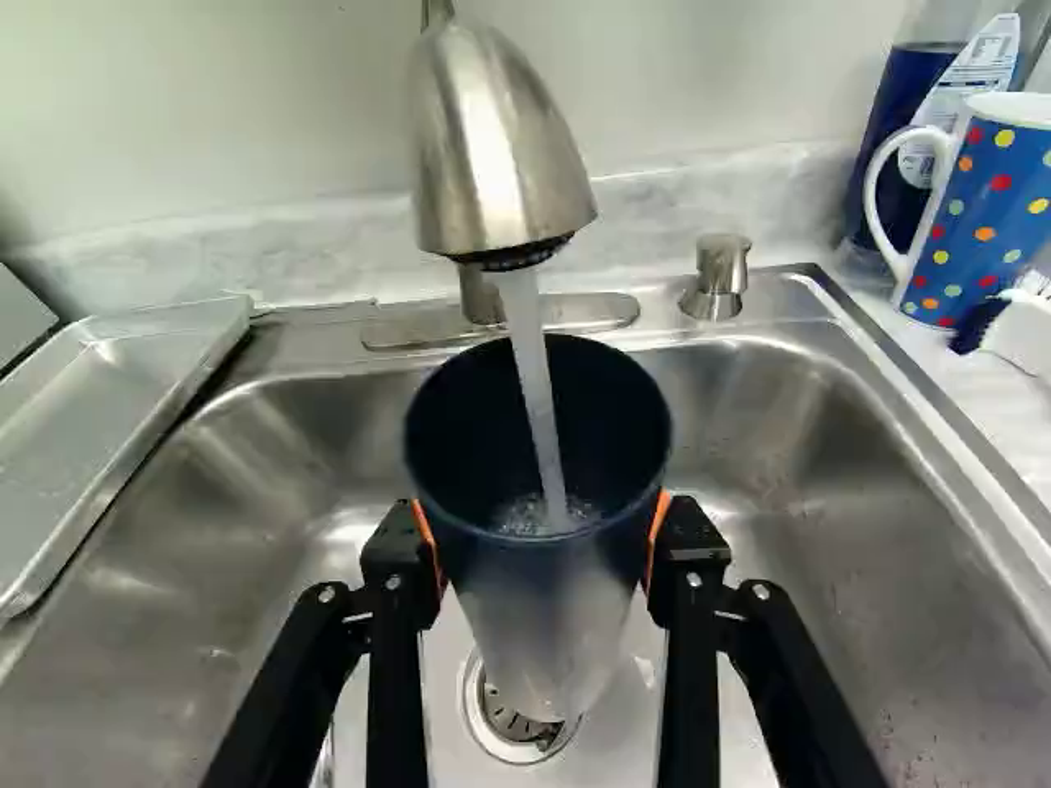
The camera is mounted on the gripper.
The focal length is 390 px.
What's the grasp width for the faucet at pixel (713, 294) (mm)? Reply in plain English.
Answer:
Roughly 41 millimeters.
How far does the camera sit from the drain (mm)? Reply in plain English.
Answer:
334 millimeters.
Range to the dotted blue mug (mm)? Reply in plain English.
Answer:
Depth: 256 millimeters.
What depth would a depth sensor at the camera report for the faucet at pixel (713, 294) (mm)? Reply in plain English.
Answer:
350 millimeters, roughly.
